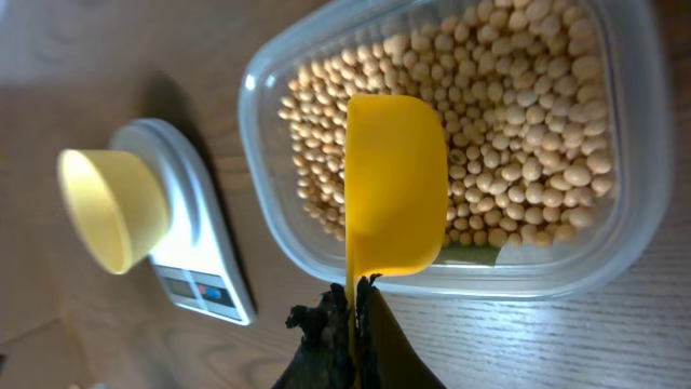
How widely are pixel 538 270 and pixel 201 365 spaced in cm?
50.1

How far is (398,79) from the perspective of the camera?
151 millimetres

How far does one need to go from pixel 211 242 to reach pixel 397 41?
0.259 meters

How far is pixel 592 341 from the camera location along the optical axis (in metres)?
0.181

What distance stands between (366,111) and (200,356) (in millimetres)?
488

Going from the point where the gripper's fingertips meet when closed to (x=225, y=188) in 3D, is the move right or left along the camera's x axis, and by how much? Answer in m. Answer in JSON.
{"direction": "left", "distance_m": 0.110}

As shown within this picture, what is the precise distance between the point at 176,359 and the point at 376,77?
22.02 inches

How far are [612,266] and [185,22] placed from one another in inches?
13.08

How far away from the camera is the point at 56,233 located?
0.731m

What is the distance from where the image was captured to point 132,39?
35.0 cm

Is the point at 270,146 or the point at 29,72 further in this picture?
the point at 29,72

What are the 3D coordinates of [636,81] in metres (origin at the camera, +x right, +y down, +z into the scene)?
(0.078, -0.029, 0.092)

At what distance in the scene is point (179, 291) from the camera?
1.362 feet

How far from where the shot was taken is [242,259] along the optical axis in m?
0.346

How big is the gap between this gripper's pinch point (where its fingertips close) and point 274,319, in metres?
0.274

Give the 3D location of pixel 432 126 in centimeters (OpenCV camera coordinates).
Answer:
(3.0, -2.2, 11.5)

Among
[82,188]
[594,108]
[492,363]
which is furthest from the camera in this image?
[82,188]

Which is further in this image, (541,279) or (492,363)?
(492,363)

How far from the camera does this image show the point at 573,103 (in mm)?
114

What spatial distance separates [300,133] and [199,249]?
0.711 feet

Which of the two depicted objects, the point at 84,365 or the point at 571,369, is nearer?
the point at 571,369

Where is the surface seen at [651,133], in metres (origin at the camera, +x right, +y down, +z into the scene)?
(0.080, -0.015, 0.090)

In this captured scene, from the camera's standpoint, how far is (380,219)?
10.6cm

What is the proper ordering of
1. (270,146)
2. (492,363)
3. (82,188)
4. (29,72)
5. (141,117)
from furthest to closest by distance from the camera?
(29,72)
(141,117)
(82,188)
(492,363)
(270,146)

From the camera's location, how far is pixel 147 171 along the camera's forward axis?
0.312 m

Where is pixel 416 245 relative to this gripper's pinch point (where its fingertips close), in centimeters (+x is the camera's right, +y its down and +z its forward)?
(2.3, -1.8, 1.3)

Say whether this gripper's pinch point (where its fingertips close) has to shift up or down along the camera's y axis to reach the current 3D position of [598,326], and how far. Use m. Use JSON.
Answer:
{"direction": "down", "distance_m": 0.034}
